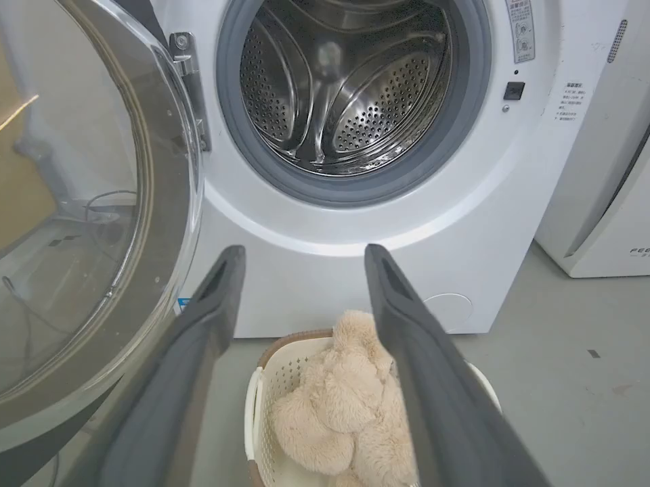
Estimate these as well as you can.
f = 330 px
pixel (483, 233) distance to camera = 0.522 m
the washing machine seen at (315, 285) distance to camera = 0.566 m
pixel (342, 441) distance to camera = 0.433 m
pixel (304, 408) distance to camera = 0.446 m
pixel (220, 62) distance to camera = 0.381 m
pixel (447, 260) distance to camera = 0.549 m
